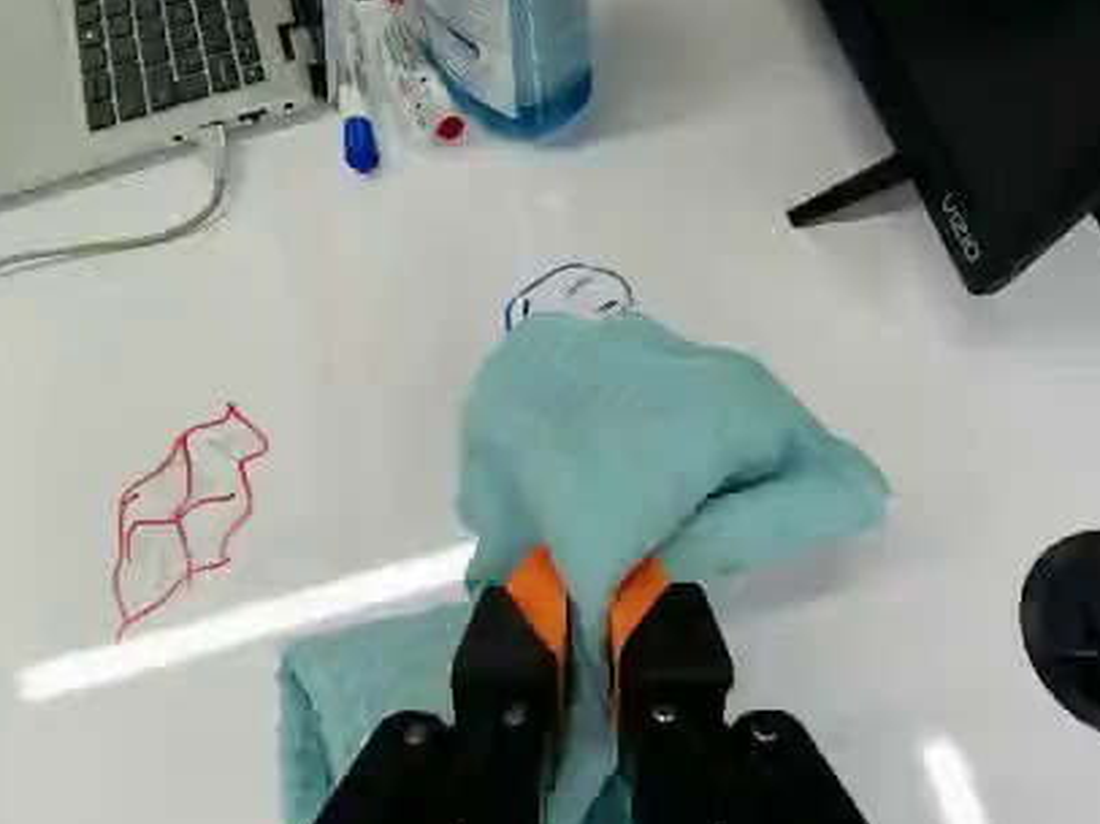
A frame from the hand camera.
Find the distance between the table at (x=908, y=622) and the camera. A rough figure will do. Don't use digits. twenty-nine centimetres
Please estimate how far the table at (x=908, y=622) lies from the white counter at (x=827, y=334). A rough figure will do. Don't use digits. fourteen centimetres
The red drawing at (x=191, y=516) to the blue scribble at (x=573, y=291), how far? A rough figure will do. Don't use digits. twenty-two centimetres
From the camera, how far is the white counter at (x=827, y=334)? A rough figure will do. Don't use digits. thirty-three centimetres
